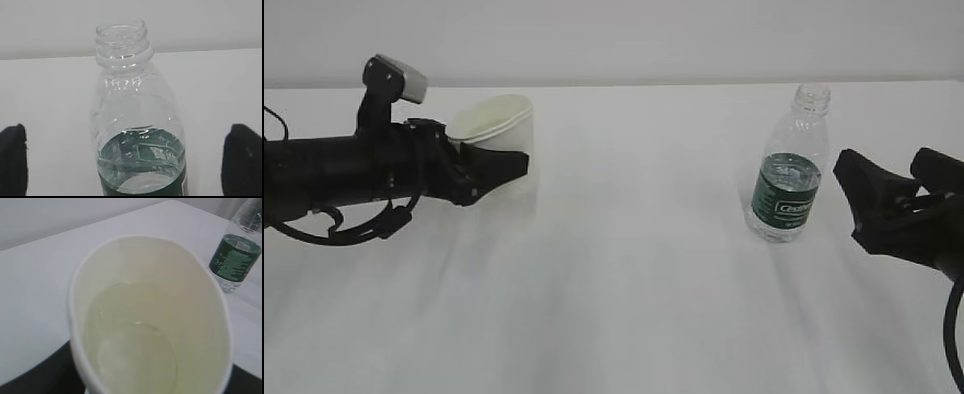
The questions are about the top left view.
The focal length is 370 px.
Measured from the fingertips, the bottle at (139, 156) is 0.102 m away.
